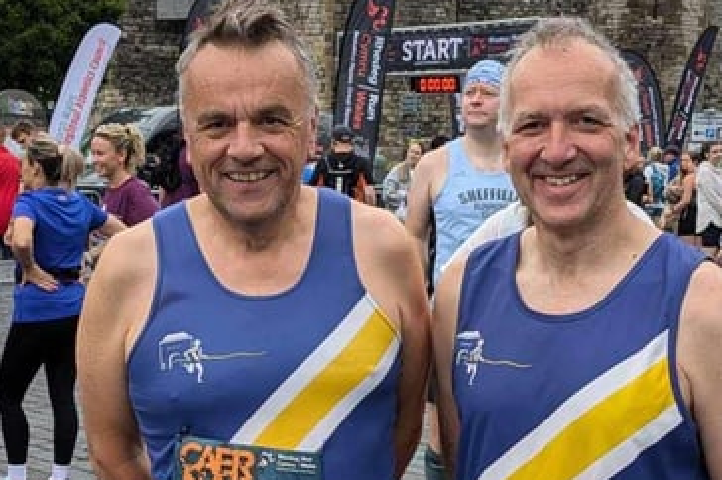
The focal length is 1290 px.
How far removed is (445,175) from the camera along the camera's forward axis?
206 inches

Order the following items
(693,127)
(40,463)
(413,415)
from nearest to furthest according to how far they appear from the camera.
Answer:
(413,415), (40,463), (693,127)

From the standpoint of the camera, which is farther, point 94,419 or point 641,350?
point 94,419

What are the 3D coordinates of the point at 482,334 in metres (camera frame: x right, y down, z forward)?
(0.20, 0.15, 2.07)

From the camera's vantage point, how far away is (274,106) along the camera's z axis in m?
2.15

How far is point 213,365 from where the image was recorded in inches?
82.3

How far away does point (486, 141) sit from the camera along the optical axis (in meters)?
5.19

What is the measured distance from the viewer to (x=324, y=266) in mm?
2174

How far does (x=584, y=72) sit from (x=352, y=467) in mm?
740

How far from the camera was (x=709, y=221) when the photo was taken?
1456 cm

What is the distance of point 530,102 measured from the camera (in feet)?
6.79

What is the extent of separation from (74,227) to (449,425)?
4491 millimetres

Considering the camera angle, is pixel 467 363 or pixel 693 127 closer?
pixel 467 363

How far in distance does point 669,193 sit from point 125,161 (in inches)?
429

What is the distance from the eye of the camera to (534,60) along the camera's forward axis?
2094 millimetres

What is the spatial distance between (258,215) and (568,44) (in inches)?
22.4

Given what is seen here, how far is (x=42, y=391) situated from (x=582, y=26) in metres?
8.14

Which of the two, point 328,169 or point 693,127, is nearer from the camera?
point 328,169

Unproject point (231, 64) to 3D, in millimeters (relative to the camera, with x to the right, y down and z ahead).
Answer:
(-212, -286, 2149)

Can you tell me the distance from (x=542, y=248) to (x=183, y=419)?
0.66m

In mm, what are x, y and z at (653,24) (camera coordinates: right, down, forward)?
(6622, -4849, 29521)

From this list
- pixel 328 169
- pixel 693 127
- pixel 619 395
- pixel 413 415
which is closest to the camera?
pixel 619 395

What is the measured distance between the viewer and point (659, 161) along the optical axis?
20.4 metres
